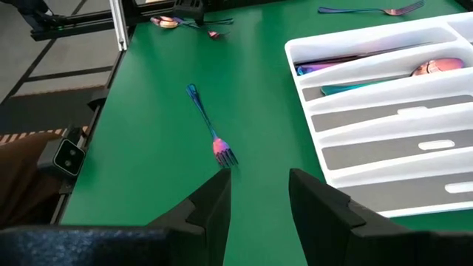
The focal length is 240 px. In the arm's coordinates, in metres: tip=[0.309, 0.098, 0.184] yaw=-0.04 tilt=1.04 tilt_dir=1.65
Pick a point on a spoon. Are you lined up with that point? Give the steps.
Spoon: pixel (442, 65)
Where the gripper would land if it went straight down: (281, 257)
Gap right in the image ≈ 0.261 m
Gap up in the image ≈ 0.241 m
Image right, in the arm's axes = (cos(yaw), sin(yaw)) = (cos(-0.04), sin(-0.04)) = (0.999, -0.040)
Image up, in the arm's axes = (-sin(yaw), cos(yaw)) = (0.040, 0.999)
Move = gap right · image right + gap up · image up = 0.261 · (0.999, -0.040) + 0.241 · (0.040, 0.999) = (0.270, 0.230) m
Target = tip + move = (0.309, 0.098) + (0.270, 0.230) = (0.579, 0.328) m
Length of the move = √(0.270² + 0.230²) = 0.355 m
Lined up (within 0.02 m)? 0.355 ≥ 0.02, so no
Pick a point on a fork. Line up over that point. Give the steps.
Fork: pixel (224, 154)
Where the gripper would land if it went straight down: (281, 257)
Gap right in the image ≈ -0.063 m
Gap up in the image ≈ 0.129 m
Image right, in the arm's axes = (cos(yaw), sin(yaw)) = (cos(-0.04), sin(-0.04)) = (0.999, -0.040)
Image up, in the arm's axes = (-sin(yaw), cos(yaw)) = (0.040, 0.999)
Move = gap right · image right + gap up · image up = -0.063 · (0.999, -0.040) + 0.129 · (0.040, 0.999) = (-0.058, 0.131) m
Target = tip + move = (0.309, 0.098) + (-0.058, 0.131) = (0.251, 0.229) m
Length of the move = √((-0.058)² + 0.131²) = 0.143 m
Lined up to begin with (within 0.02 m)? 0.143 ≥ 0.02, so no
